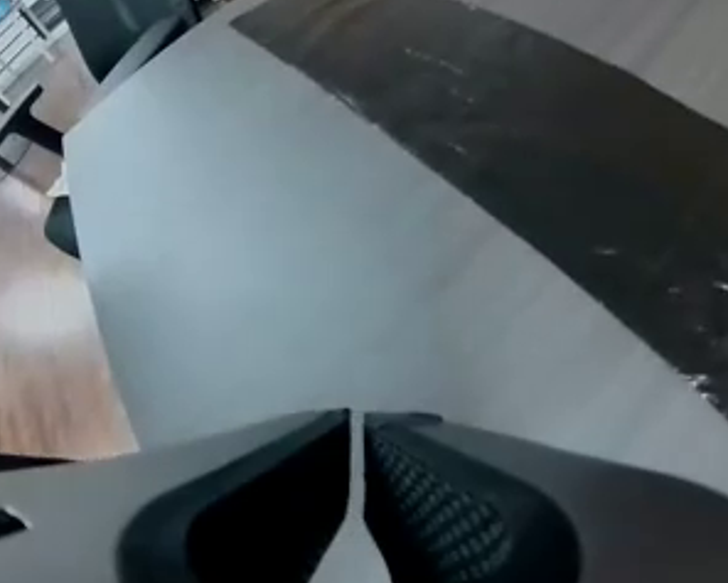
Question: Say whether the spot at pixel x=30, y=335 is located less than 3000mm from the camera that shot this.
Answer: Yes

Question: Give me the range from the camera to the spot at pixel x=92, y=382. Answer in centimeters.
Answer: 117.2cm

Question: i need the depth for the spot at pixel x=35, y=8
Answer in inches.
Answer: 93.4in

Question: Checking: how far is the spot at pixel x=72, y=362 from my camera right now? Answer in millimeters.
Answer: 1226mm

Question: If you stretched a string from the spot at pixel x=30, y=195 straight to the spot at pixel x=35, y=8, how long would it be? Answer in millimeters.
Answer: 2811mm

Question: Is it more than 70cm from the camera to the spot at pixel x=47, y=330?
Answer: Yes

